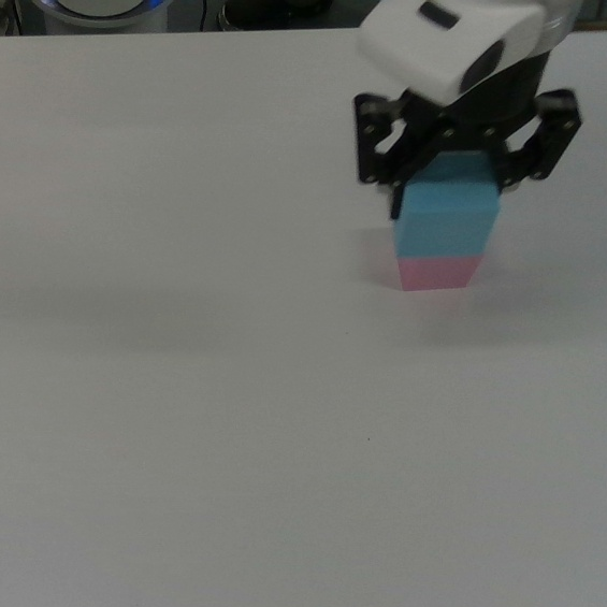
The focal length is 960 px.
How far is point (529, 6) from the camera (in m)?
0.481
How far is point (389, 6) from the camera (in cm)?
50.1
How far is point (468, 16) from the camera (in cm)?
48.7
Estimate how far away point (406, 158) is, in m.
0.632
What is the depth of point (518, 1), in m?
0.482
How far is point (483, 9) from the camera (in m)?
0.485
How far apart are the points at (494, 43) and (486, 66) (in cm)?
1.4
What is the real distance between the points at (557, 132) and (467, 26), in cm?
15.5
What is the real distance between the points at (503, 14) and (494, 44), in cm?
1.5
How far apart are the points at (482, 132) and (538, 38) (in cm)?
9.5
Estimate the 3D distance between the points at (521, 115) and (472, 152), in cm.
4.0
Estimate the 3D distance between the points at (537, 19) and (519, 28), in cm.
1.1
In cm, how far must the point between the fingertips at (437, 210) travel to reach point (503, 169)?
6.5
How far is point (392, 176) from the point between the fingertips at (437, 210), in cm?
6.5
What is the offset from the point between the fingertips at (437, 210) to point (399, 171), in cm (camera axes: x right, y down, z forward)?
-4.0, -1.6, -5.2
